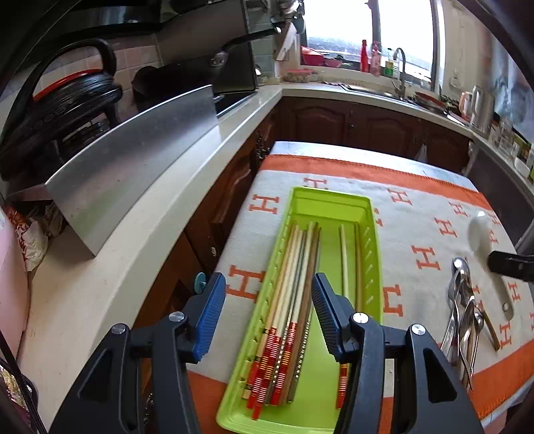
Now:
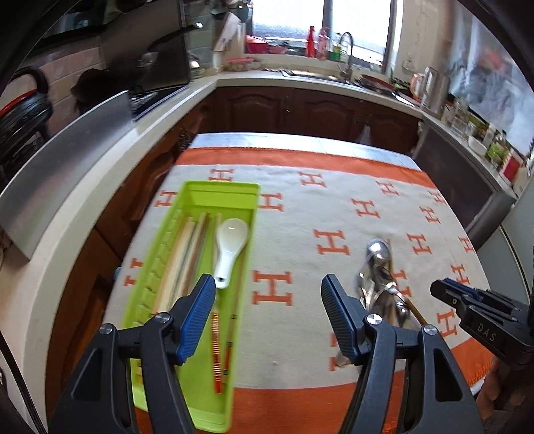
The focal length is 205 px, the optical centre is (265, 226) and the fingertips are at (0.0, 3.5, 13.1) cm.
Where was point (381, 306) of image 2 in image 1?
[468, 317]
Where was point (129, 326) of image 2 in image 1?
[250, 345]
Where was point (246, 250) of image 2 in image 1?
[359, 262]
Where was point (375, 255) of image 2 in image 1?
[460, 271]
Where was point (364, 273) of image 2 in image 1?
[453, 287]
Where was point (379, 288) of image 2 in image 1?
[465, 301]
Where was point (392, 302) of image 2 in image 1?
[472, 313]
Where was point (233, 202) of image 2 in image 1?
[340, 213]
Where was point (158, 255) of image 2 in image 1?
[276, 264]
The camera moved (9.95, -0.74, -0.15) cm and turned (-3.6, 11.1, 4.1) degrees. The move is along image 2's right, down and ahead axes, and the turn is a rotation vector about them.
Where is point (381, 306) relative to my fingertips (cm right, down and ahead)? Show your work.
Match in image 1: (468, 317)
Lens distortion: too large to triangulate
Depth by eye ≈ 20.2 cm
Right of the camera ≈ 13.7 cm
Down from the camera ≈ 9.5 cm
Offset = (right, down, depth) − fingertips = (13.7, 9.5, 20.2) − (0.0, 3.5, 13.1) = (13.7, 6.0, 7.1) cm
Between the fingers? no
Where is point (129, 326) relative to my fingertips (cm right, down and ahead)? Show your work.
Match in image 1: (250, 345)
Lens distortion: too large to triangulate
Depth by eye ≈ 15.3 cm
Right of the camera ≈ -13.5 cm
Down from the camera ≈ 9.9 cm
Offset = (right, down, depth) − fingertips = (-13.5, 9.9, 15.3) − (0.0, 3.5, 13.1) = (-13.5, 6.4, 2.2) cm
Between the fingers? no
